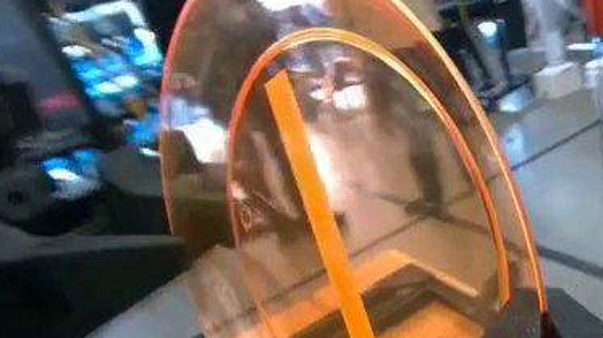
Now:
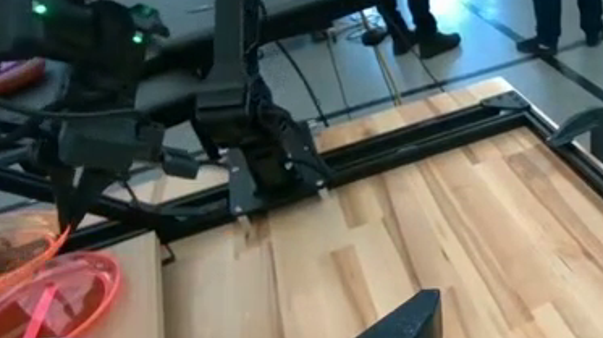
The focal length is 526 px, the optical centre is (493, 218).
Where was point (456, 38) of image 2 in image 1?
[341, 216]
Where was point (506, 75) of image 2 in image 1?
[401, 241]
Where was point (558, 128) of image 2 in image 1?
[475, 295]
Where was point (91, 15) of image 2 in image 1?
moved
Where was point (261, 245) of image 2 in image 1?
out of view
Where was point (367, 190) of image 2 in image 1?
out of view
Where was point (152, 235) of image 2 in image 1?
out of view
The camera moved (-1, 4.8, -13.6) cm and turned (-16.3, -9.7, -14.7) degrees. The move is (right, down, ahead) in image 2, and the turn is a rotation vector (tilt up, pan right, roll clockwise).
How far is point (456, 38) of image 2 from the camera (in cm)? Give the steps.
Match in image 1: (341, 216)
Lens distortion: small
With the camera's turn undone = (341, 216) rotated by (16.3, 9.7, 14.7) degrees = (453, 37)
Disparity in x = 453 - 456 = -3 px, too small to triangulate
Depth by eye ≈ 326.4 cm
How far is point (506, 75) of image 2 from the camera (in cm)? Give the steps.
Match in image 1: (401, 241)
Lens distortion: small
With the camera's turn undone = (401, 241) rotated by (16.3, 9.7, 14.7) degrees = (506, 78)
Disparity in y = 78 - 75 = 3 px, too small to triangulate
Depth by eye ≈ 288.4 cm
